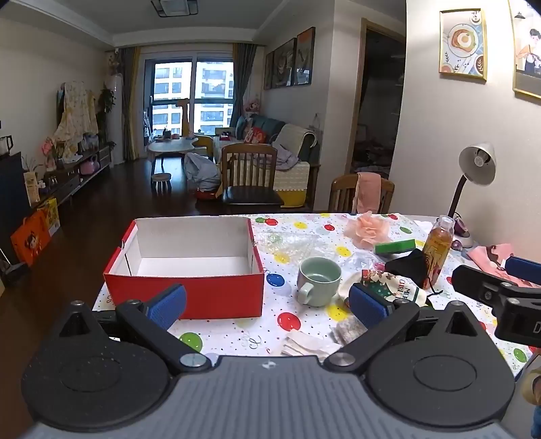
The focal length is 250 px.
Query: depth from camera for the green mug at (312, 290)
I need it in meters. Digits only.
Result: 0.456
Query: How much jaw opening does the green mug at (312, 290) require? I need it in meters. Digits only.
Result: 0.080
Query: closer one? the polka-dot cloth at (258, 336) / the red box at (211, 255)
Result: polka-dot cloth
